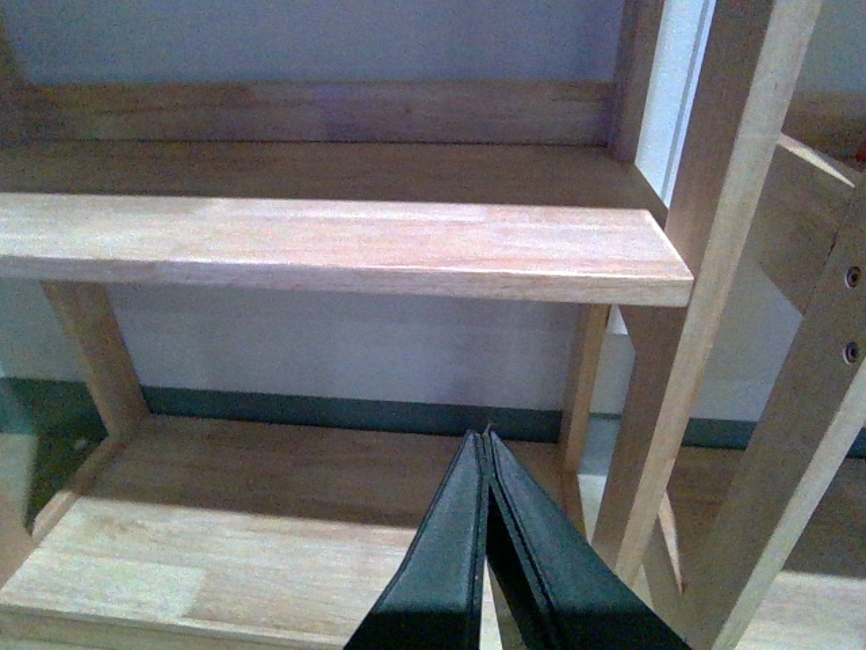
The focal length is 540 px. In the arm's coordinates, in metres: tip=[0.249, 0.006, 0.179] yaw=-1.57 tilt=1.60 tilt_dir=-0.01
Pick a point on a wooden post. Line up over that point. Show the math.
Wooden post: at (813, 419)
Spot straight below the gripper: below the image
Error right in the image ≈ 0.231 m
Error up in the image ≈ 0.196 m
Image right, in the arm's axes = (cos(yaw), sin(yaw)) = (cos(-1.57), sin(-1.57)) = (0.001, -1.000)
Image up, in the arm's axes = (-sin(yaw), cos(yaw)) = (1.000, 0.001)
Move = error right * image right + error up * image up = 0.231 * (0.001, -1.000) + 0.196 * (1.000, 0.001) = (0.196, -0.231) m
Goal = tip + move = (0.249, 0.006) + (0.196, -0.231) = (0.445, -0.225) m
Distance to move = sqrt(0.196^2 + (-0.231)^2) = 0.303 m
Lined up already (within 0.02 m)? 0.303 >= 0.02, so no
